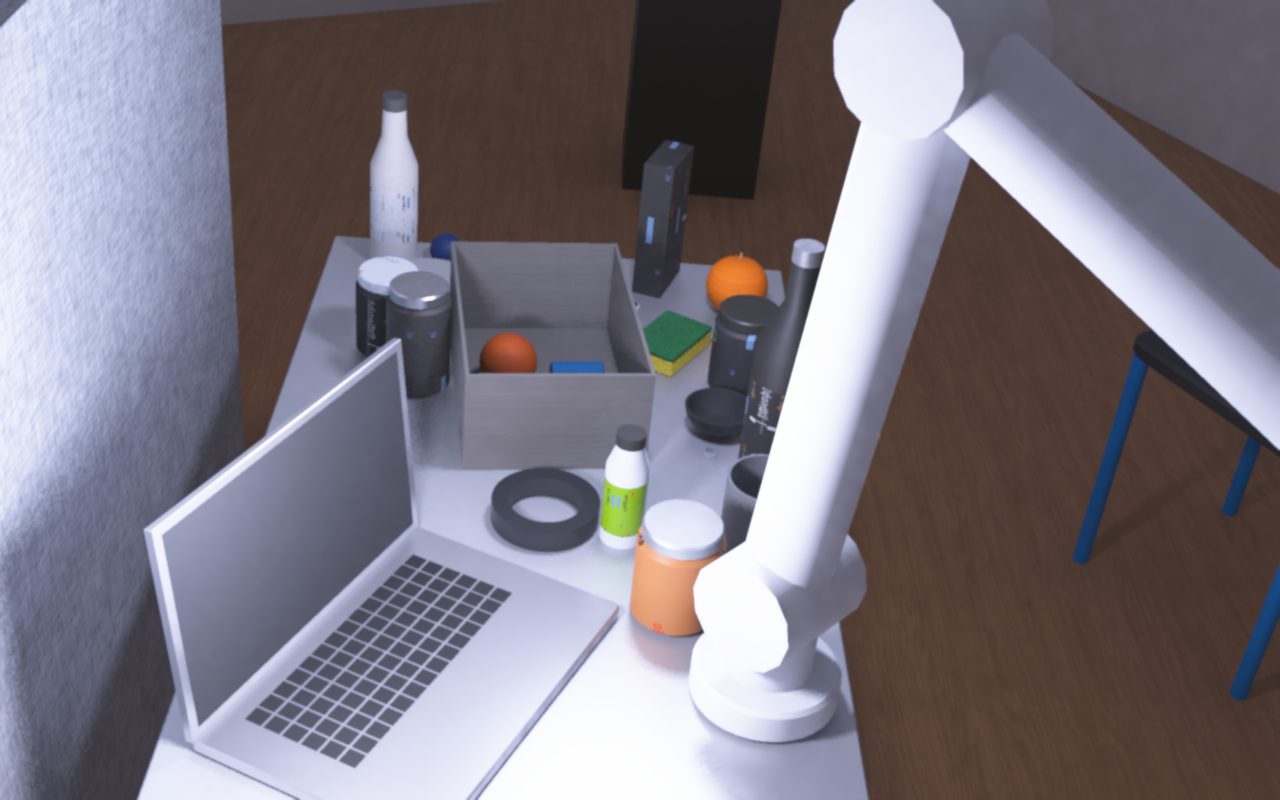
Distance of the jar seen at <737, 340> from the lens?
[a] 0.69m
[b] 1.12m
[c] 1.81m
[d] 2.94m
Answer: c
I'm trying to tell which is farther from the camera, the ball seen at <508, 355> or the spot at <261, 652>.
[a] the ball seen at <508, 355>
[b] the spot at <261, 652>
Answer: a
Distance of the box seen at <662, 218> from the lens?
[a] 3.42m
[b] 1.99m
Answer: b
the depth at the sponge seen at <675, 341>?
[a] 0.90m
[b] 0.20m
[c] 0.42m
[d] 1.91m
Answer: d
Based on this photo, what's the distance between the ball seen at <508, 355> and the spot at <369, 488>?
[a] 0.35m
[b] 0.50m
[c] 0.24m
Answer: a
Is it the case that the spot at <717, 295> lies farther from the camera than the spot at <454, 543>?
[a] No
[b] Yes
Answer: b
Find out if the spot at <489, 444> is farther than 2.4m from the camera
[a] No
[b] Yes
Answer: a
